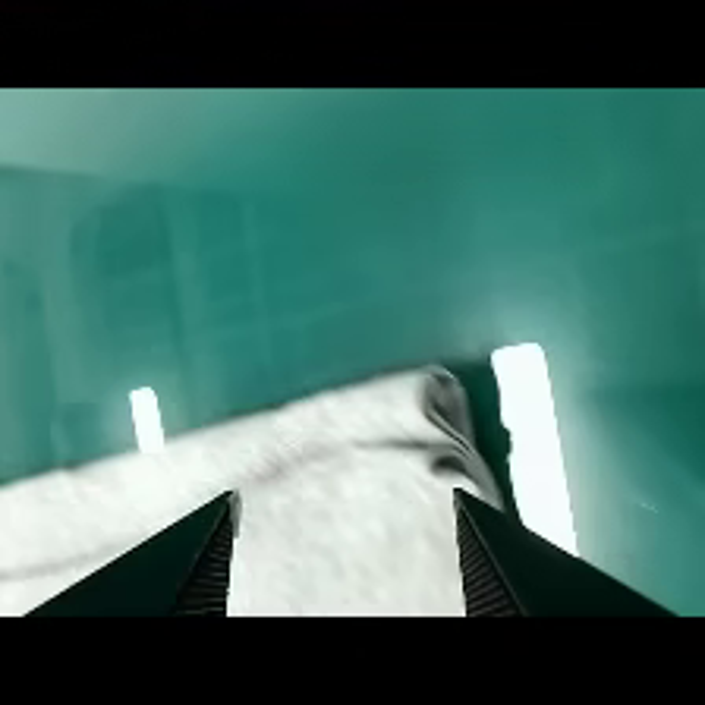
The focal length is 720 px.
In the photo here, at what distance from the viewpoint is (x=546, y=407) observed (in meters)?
0.22

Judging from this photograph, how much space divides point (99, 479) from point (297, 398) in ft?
0.41

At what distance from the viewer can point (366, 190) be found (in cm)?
24.7

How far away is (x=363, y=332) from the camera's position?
255 millimetres

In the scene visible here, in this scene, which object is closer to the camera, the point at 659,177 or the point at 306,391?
the point at 659,177

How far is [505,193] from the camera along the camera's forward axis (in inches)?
8.58

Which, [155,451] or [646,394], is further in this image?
[155,451]

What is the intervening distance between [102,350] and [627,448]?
0.23 m

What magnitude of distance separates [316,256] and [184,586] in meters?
0.16

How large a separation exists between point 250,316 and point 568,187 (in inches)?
5.05

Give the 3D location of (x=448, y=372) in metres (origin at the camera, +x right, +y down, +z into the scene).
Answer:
(0.047, -0.006, 0.236)

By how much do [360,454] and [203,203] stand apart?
0.12 metres

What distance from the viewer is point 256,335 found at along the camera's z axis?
28.5 cm

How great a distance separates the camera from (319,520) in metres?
0.27

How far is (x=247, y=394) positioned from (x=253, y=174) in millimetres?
86

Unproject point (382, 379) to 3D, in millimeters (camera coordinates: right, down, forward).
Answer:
(27, -4, 251)

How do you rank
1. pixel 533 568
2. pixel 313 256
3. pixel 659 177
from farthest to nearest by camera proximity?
pixel 313 256, pixel 659 177, pixel 533 568

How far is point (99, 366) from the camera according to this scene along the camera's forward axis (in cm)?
34.4

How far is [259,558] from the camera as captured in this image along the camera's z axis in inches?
11.36

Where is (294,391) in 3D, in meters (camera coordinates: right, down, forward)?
(-0.005, 0.000, 0.276)

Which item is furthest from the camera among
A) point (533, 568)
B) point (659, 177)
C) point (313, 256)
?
point (313, 256)

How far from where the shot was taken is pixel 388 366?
0.25 m
